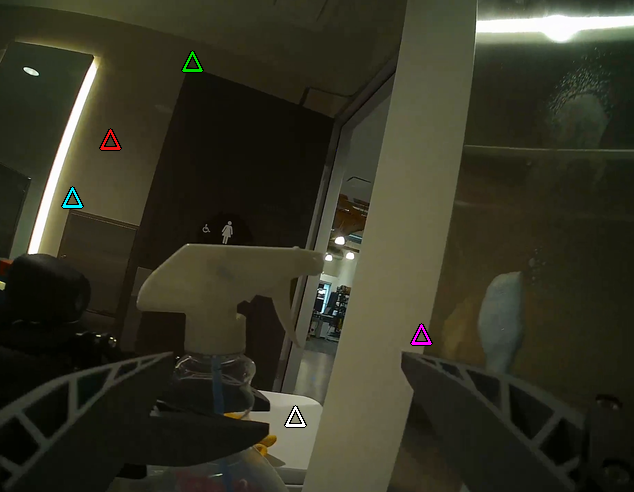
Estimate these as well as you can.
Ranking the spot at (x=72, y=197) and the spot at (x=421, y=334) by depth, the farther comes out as the spot at (x=72, y=197).
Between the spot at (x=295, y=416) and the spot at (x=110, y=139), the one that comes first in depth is the spot at (x=295, y=416).
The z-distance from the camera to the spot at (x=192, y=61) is 6.4 ft.
